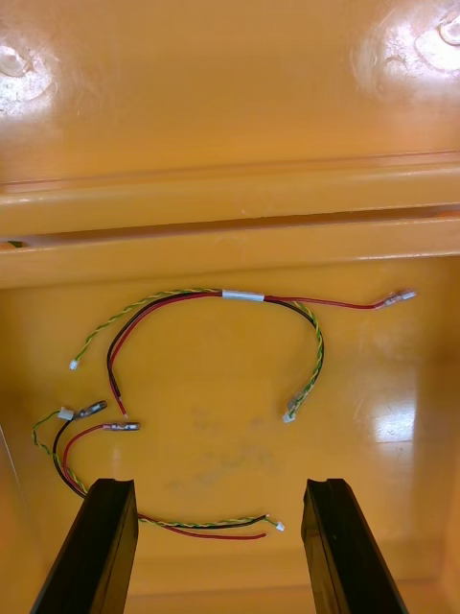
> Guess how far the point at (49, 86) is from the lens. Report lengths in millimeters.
The depth of the point at (49, 86) is 177 millimeters.
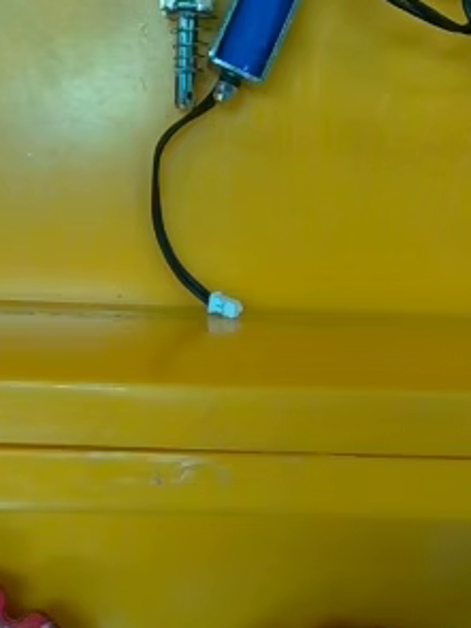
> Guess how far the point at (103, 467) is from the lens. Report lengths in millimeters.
The depth of the point at (103, 467) is 182 millimeters.
